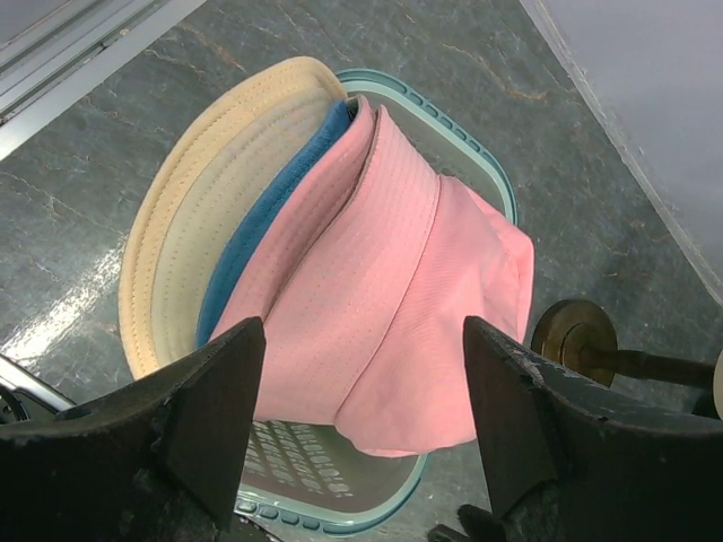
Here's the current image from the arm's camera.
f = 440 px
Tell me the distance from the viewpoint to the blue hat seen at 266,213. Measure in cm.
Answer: 19.7 centimetres
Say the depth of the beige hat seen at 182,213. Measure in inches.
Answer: 8.2 inches
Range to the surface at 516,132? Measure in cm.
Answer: 59.0 centimetres
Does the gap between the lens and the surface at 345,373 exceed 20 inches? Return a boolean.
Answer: false
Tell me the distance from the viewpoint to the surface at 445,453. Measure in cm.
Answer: 52.8 centimetres
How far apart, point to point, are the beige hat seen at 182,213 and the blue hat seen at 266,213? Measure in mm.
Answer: 45 millimetres
